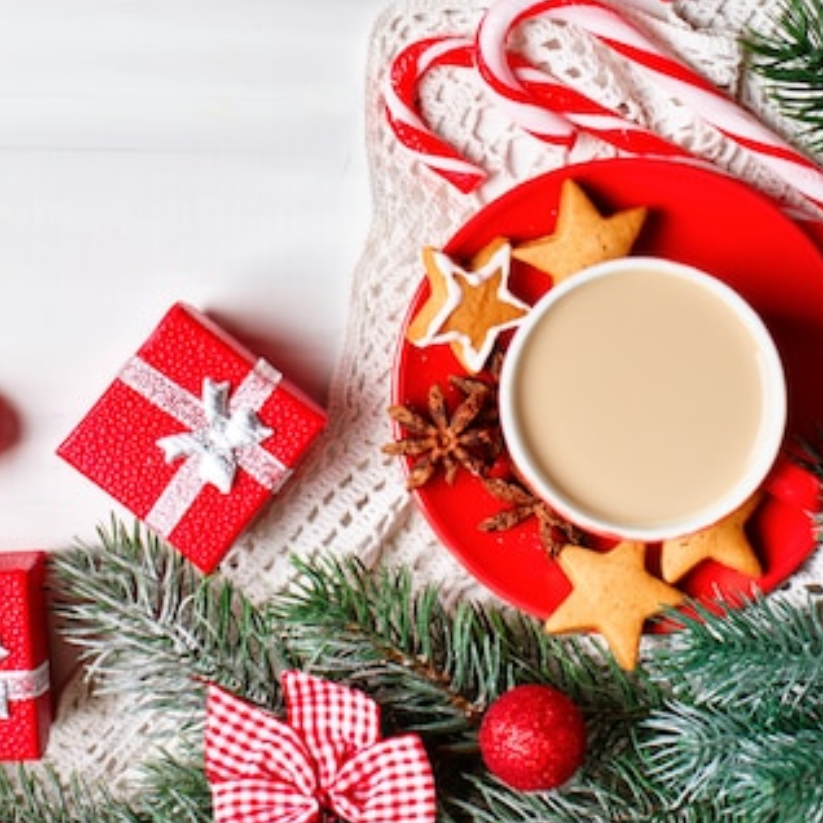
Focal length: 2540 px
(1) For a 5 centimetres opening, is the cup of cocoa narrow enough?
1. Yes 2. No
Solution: 2.
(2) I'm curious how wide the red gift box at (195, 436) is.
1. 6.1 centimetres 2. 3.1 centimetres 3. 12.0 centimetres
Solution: 1.
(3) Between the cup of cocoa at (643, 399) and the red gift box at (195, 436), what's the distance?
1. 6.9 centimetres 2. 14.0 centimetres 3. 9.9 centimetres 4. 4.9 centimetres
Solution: 2.
